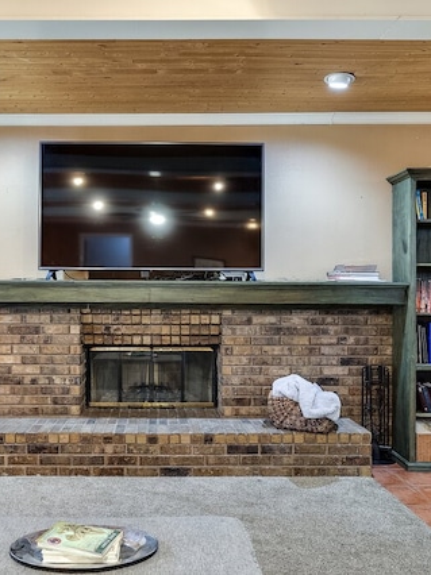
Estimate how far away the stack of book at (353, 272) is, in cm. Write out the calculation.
Edges: (326, 273), (379, 273)
Physical size: about 36.1 cm
Apparent size = 379 - 326 = 53 px
Focal length: about 580 px
Depth = focal length * physical size / apparent size = 580 * 36.1 / 53 = 395.1 cm
